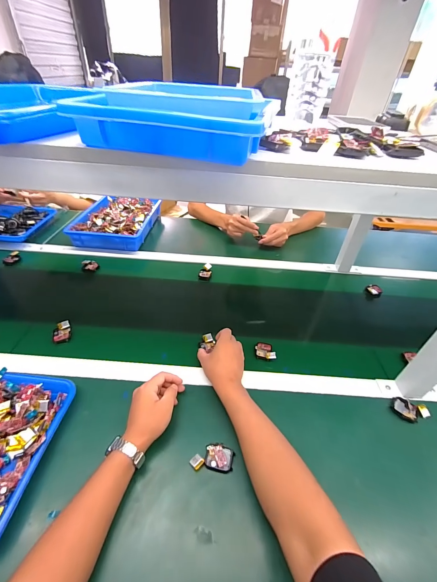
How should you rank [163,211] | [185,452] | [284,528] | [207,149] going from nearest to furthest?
[207,149], [284,528], [185,452], [163,211]

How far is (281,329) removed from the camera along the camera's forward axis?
4.068 feet

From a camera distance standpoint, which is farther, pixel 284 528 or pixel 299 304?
pixel 299 304

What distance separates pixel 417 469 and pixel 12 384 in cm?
70.5

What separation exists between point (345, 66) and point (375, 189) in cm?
257.1

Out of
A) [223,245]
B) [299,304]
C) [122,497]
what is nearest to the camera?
[122,497]

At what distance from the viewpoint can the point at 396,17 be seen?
1.71m

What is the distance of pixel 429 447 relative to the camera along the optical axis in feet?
1.53

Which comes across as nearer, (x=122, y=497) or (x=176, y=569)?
(x=176, y=569)

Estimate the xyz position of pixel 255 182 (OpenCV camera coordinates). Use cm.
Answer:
(4.4, -13.2, 32.7)

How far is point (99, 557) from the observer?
33.7 cm

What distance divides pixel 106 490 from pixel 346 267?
2.639 feet

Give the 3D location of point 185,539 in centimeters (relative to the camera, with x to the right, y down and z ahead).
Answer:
(-4.5, 33.6, 36.4)

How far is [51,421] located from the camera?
446 millimetres

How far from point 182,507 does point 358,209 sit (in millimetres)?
482

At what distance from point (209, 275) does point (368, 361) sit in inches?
18.44

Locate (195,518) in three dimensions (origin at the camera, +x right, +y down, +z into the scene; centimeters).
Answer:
(-3.2, 32.2, 38.2)

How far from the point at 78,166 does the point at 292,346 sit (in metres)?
0.66

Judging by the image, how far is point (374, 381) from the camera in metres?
0.56

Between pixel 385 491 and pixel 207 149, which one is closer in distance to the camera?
pixel 207 149

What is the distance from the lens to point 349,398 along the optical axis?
520mm

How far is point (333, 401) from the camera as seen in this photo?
1.678 ft

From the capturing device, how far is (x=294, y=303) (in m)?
1.20
